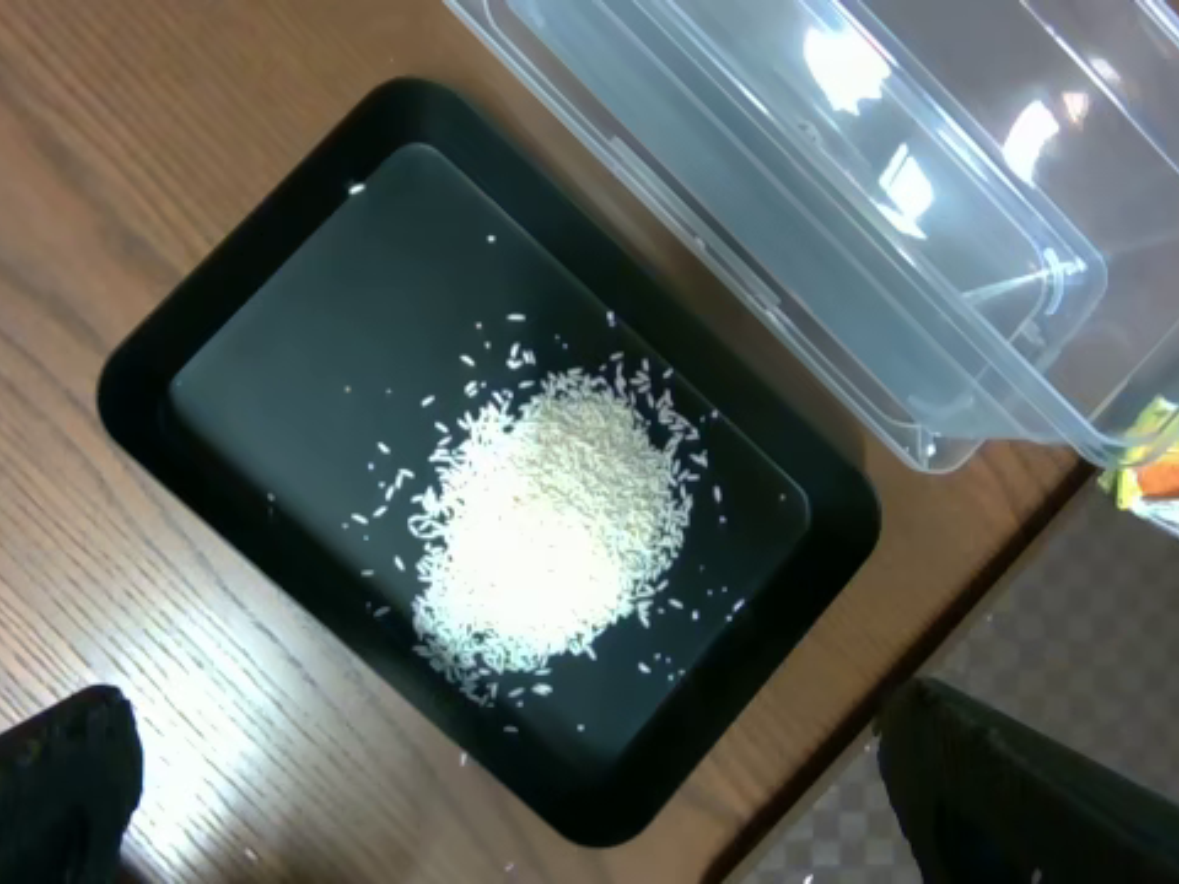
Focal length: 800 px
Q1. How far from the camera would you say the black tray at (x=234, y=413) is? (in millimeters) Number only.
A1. 337

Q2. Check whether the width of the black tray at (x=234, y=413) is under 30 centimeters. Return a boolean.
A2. True

